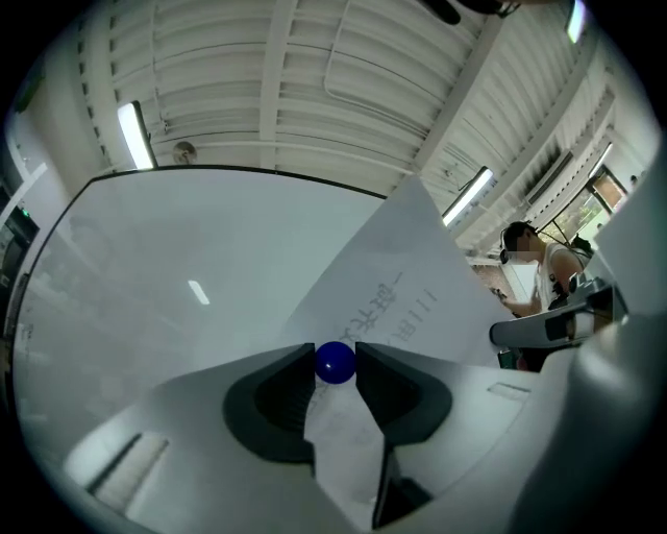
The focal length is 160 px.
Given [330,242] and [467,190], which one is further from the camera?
[467,190]

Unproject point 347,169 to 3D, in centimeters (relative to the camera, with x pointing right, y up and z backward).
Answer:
(14.7, 99.7, -146.6)

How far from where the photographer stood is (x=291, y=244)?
236 mm

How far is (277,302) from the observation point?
0.18 m

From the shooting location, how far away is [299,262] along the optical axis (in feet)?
0.74

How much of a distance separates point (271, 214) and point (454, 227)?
333.5cm

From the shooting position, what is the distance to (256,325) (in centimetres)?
16.3

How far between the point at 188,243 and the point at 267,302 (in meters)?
0.15

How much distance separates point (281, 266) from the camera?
0.21 m

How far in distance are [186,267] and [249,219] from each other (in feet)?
0.39

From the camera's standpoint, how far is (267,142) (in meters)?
0.96

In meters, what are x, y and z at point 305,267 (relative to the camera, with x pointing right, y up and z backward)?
(-0.040, -0.002, -0.225)

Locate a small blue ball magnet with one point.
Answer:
[336,361]

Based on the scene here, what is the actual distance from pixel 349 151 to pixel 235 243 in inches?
60.88

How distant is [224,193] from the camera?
24.4 centimetres

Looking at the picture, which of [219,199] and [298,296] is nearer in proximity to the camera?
[298,296]

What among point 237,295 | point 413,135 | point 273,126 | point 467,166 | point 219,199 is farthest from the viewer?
point 467,166

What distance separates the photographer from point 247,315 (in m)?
0.17
